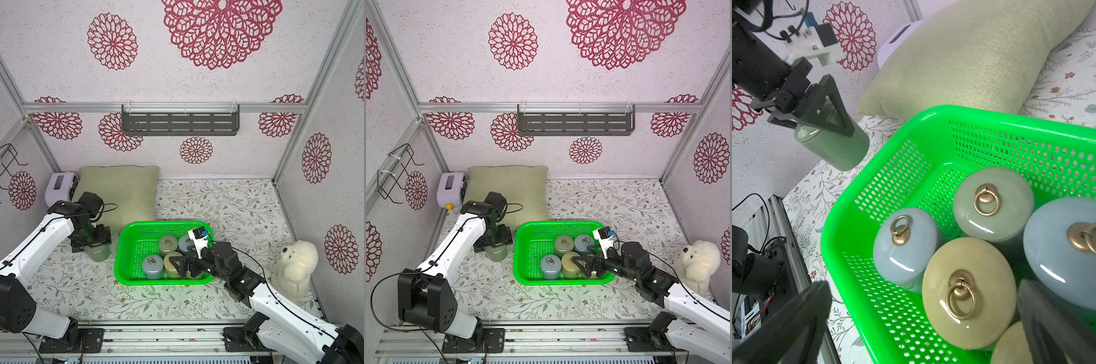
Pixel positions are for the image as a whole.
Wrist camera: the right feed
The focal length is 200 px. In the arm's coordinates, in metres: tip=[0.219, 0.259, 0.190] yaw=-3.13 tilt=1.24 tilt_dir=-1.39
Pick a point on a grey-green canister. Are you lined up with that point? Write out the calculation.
Grey-green canister: pixel (992, 203)
Spot straight below the gripper: (974, 324)
Offset right in the picture ~ 0.034 m
Offset up in the picture ~ 0.089 m
Picture right, in the arm's axes = (cos(yaw), sin(yaw)) = (cos(-3.13), sin(-3.13)) = (-1.000, -0.012)
Picture up, in the arm's axes = (-sin(yaw), cos(yaw)) = (0.012, -1.000)
Move = offset right * picture right + offset up * picture up = 0.034 * (-1.000, -0.012) + 0.089 * (0.012, -1.000) = (-0.033, -0.089) m
New position = tip + move = (0.219, 0.259) + (-0.033, -0.089) = (0.186, 0.170) m
Distance to move = sqrt((-0.033)**2 + (-0.089)**2) = 0.095 m
Lined up (within 0.02 m)? 0.095 >= 0.02, so no
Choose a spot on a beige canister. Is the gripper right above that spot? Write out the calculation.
Beige canister: pixel (969, 293)
Spot straight below the gripper: (974, 324)
Offset right in the picture ~ 0.001 m
Offset up in the picture ~ 0.018 m
Picture right, in the arm's axes = (cos(yaw), sin(yaw)) = (cos(-3.13), sin(-3.13)) = (-1.000, -0.012)
Picture up, in the arm's axes = (-sin(yaw), cos(yaw)) = (0.012, -1.000)
Move = offset right * picture right + offset up * picture up = 0.001 * (-1.000, -0.012) + 0.018 * (0.012, -1.000) = (-0.001, -0.018) m
New position = tip + move = (0.219, 0.259) + (-0.001, -0.018) = (0.218, 0.241) m
Distance to move = sqrt((-0.001)**2 + (-0.018)**2) = 0.018 m
Lined up (within 0.02 m)? 0.018 < 0.02, so yes
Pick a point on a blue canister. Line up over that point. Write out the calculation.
Blue canister: pixel (906, 249)
Spot straight below the gripper: (974, 324)
Offset right in the picture ~ -0.060 m
Offset up in the picture ~ 0.065 m
Picture right, in the arm's axes = (cos(yaw), sin(yaw)) = (cos(-3.13), sin(-3.13)) = (-1.000, -0.012)
Picture up, in the arm's axes = (-sin(yaw), cos(yaw)) = (0.012, -1.000)
Move = offset right * picture right + offset up * picture up = -0.060 * (-1.000, -0.012) + 0.065 * (0.012, -1.000) = (0.061, -0.064) m
New position = tip + move = (0.219, 0.259) + (0.061, -0.064) = (0.280, 0.195) m
Distance to move = sqrt(0.061**2 + (-0.064)**2) = 0.088 m
Lined up already (within 0.02 m)? 0.088 >= 0.02, so no
